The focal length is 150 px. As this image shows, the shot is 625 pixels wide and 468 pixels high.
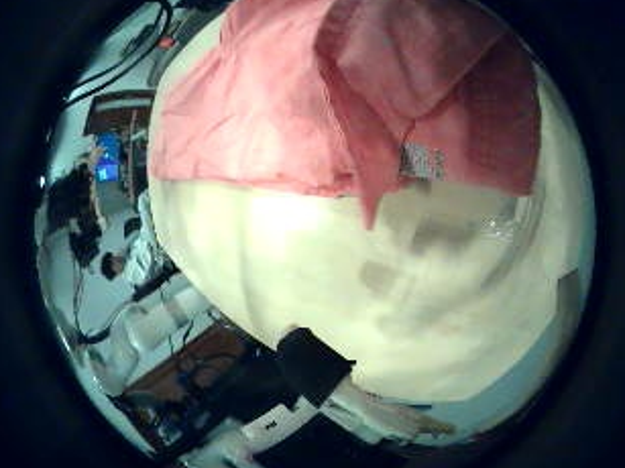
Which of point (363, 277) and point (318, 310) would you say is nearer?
point (363, 277)

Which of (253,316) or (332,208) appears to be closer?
(332,208)

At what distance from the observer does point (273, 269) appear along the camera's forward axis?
0.191 m

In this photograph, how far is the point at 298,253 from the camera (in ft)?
0.539

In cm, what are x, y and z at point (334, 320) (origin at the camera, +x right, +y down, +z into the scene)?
(2.7, 10.7, 17.4)

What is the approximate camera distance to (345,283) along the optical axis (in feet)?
0.494

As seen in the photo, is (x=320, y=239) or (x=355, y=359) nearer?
(x=320, y=239)

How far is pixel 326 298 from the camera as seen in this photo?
167 mm

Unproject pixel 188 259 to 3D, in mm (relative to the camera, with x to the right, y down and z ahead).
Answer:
(-343, 74, 350)

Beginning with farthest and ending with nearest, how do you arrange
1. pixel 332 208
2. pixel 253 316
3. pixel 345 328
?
pixel 253 316 → pixel 345 328 → pixel 332 208

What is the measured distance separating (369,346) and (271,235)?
0.620 ft

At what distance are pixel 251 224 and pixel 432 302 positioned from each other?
0.710ft

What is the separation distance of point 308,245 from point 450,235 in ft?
0.421

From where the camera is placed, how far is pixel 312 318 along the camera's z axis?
0.190 m

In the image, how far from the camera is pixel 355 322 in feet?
0.529

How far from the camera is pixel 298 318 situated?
0.203 metres

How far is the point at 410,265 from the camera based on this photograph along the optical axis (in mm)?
116

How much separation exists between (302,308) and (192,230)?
0.282m

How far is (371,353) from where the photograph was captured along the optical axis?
0.167 metres

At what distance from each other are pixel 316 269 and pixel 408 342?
14.3 cm

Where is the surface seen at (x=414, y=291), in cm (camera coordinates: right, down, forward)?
(9.3, 5.4, 12.1)

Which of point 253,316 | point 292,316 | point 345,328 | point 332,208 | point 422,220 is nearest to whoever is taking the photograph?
point 422,220

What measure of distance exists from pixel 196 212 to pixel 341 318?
0.302 metres
